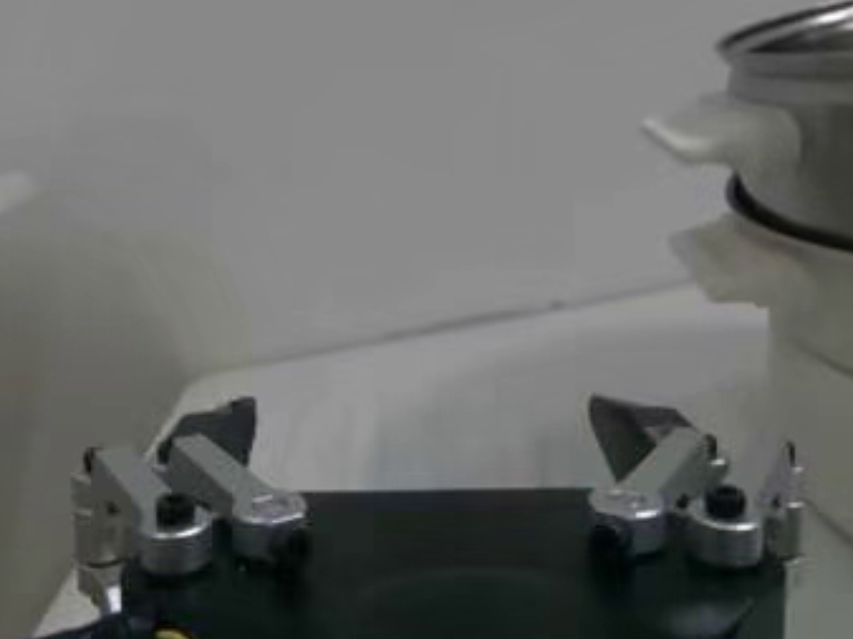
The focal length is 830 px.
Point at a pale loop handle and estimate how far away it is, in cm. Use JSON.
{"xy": [745, 271], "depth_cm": 34.6}
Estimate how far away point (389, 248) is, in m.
0.697
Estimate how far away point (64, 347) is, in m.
0.732
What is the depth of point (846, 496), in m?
0.348
